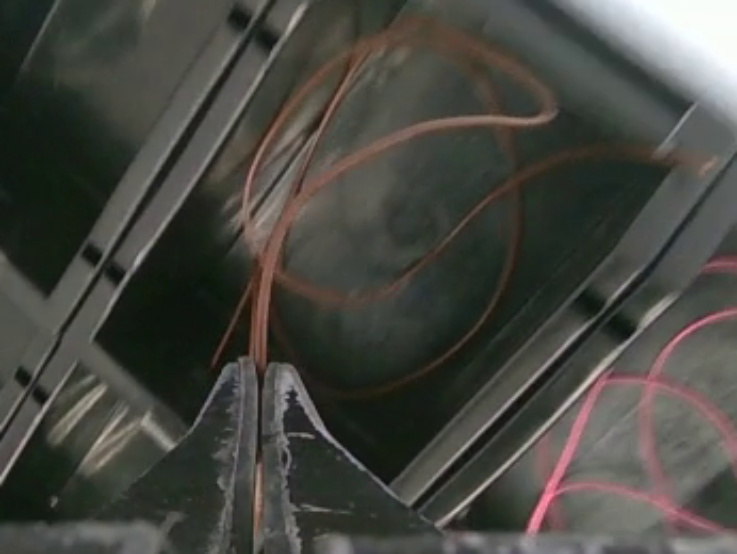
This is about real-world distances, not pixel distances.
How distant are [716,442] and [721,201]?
101 millimetres

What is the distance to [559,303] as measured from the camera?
0.226 meters

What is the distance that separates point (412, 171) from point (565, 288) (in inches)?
3.38

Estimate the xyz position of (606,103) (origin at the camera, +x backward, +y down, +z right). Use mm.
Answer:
(-244, -49, 66)

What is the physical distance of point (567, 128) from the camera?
286 mm

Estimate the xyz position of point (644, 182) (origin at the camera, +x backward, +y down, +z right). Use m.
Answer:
(-0.248, -0.027, 0.078)

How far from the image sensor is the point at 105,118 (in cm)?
33.6

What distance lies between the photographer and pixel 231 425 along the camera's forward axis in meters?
0.110

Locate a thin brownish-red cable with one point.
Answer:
(403,199)

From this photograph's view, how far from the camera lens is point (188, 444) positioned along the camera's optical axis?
10.2cm

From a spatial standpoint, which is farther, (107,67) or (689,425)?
(107,67)

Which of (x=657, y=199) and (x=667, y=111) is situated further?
(x=667, y=111)

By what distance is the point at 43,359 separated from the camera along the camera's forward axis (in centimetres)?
28.1

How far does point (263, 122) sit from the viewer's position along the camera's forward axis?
25.9 centimetres

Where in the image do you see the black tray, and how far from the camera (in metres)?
(116, 220), 0.253 metres

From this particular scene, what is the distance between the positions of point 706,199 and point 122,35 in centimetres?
22.4

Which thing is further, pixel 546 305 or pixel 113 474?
pixel 113 474

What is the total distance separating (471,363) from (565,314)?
0.093 metres

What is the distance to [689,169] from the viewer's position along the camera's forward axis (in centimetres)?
23.2
